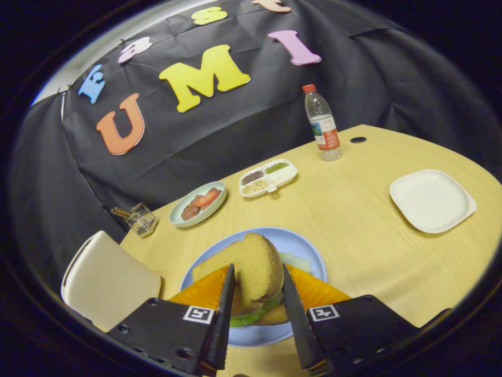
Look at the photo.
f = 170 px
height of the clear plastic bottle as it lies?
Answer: Its top is 22.3 cm up.
